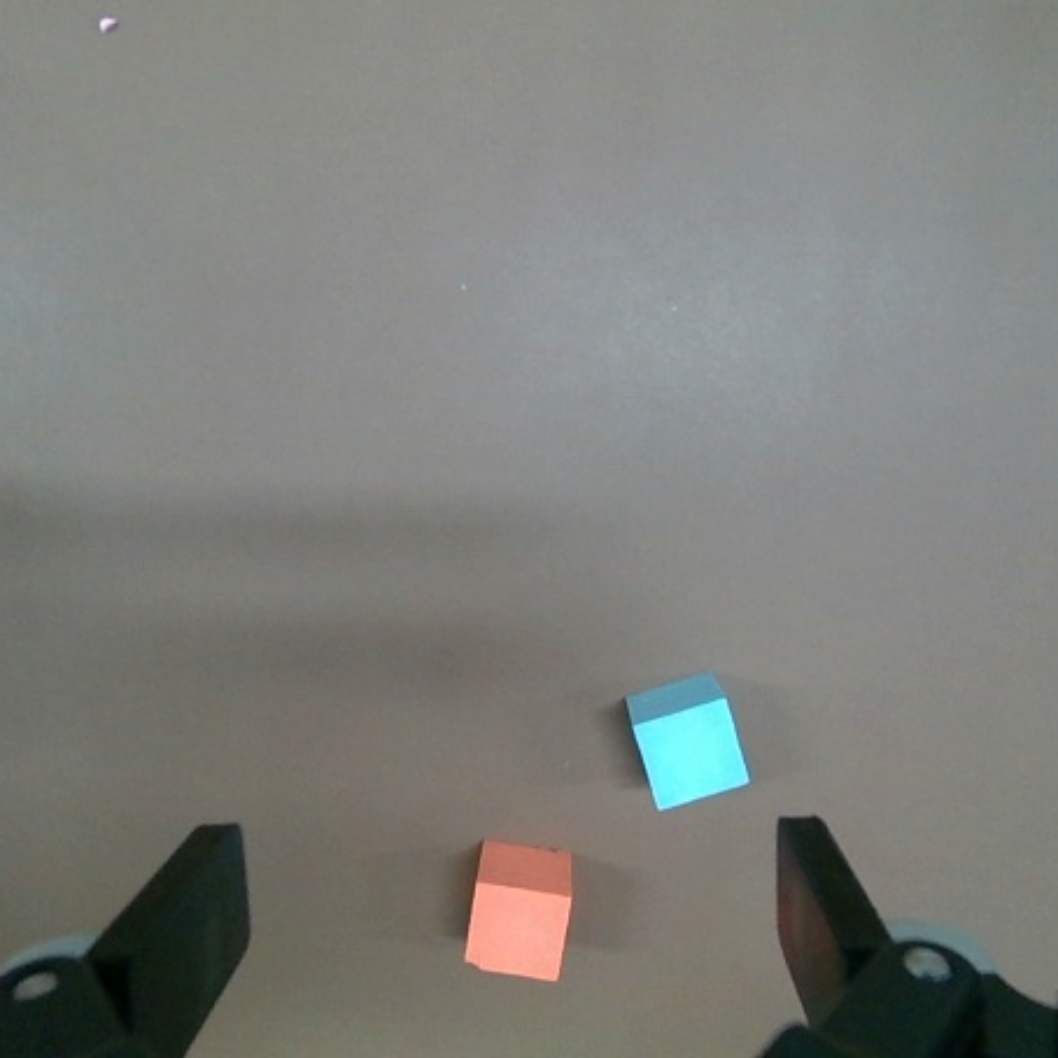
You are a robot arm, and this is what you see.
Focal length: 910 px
[request] Looking through the camera, which side of the orange block at (525, 884) does the cyan foam cube at (686, 730) sit on, left or right? Return JSON.
[reply] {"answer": "right"}
[request] Taking horizontal pixel position as a number rising toward the right, does the cyan foam cube at (686, 730) score lower than the orange block at (525, 884)? Return JSON.
[reply] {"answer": "no"}
